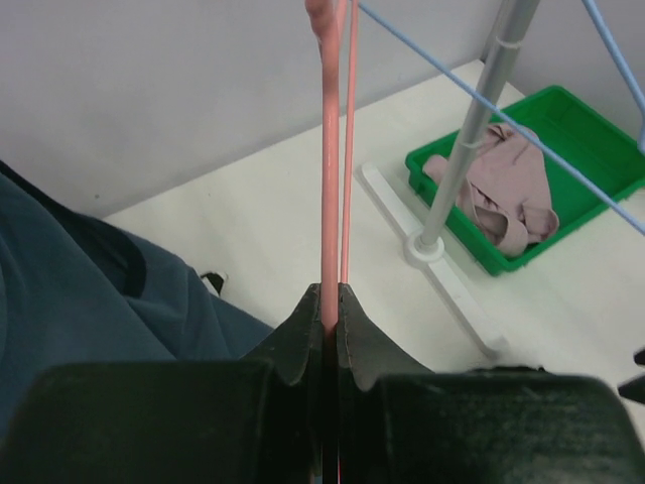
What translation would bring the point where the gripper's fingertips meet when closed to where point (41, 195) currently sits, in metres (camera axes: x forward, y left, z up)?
(0.185, 0.246, 0.060)

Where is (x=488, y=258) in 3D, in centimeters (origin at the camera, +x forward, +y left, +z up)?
(57.7, -23.6, -2.4)

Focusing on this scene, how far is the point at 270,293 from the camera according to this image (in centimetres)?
58.2

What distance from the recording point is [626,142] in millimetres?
678

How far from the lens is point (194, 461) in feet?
0.097

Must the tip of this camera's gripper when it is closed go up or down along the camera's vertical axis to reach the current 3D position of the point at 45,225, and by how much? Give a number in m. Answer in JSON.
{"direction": "up", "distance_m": 0.032}

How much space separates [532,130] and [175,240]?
2.266ft

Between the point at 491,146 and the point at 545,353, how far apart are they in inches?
13.96

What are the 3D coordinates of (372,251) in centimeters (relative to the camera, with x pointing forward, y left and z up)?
(62.1, -7.0, -1.4)

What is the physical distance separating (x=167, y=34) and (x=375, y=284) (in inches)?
17.17

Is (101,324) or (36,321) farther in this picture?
(101,324)

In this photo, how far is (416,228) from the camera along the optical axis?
62.3cm

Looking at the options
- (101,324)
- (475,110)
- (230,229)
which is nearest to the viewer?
(101,324)

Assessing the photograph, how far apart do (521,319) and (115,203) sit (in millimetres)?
661

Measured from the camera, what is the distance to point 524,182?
661 mm

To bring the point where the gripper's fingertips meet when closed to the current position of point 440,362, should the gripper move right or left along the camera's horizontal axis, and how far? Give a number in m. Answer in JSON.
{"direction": "right", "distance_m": 0.153}

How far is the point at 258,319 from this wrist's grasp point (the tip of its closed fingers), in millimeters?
434

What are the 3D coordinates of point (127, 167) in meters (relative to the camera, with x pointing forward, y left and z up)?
(0.608, 0.311, 0.116)

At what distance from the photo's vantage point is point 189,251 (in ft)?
2.018

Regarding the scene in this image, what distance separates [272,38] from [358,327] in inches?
22.83

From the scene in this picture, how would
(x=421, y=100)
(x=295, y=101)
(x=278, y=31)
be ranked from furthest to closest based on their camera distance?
(x=421, y=100) > (x=295, y=101) > (x=278, y=31)

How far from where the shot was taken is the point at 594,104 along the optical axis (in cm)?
74.8

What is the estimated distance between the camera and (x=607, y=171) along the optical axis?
27.90 inches

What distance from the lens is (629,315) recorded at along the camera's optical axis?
572 millimetres

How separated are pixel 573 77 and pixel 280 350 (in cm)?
90.3

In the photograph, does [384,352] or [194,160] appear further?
[194,160]

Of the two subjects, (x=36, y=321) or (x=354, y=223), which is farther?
(x=354, y=223)
